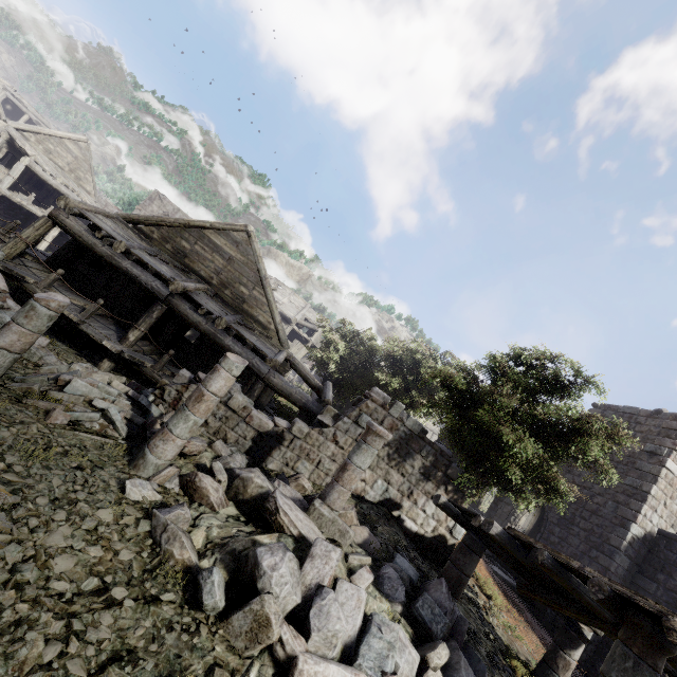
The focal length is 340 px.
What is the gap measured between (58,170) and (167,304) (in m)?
22.1

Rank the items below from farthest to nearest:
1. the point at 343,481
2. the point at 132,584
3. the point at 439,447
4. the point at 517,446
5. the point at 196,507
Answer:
the point at 439,447
the point at 517,446
the point at 343,481
the point at 196,507
the point at 132,584

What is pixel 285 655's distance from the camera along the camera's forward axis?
13.5 feet

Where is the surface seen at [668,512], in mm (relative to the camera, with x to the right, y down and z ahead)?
(12951, 6839, 13305)

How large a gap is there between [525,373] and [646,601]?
8.51 metres

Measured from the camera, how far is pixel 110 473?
5.95m

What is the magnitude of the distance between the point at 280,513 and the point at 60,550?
312 cm

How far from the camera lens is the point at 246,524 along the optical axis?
6.28 meters

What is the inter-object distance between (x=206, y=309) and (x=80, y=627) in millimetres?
9388

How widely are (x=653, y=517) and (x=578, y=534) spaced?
2.74 m

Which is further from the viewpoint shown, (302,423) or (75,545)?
(302,423)

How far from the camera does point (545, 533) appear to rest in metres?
15.5

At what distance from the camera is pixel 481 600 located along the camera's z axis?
33.8 feet

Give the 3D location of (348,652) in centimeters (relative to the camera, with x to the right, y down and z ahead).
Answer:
(14, 429, 462)

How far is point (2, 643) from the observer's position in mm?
3057

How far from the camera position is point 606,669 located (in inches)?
180

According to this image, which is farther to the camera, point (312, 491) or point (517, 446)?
point (312, 491)

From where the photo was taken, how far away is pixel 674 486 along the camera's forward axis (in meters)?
13.4

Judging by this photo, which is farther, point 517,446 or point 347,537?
point 517,446

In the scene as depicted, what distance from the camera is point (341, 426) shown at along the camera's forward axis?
995 centimetres

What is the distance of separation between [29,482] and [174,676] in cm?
328

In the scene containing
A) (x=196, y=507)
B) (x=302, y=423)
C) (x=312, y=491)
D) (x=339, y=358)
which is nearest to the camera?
(x=196, y=507)

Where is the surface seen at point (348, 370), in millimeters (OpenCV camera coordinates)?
(771, 2475, 25969)
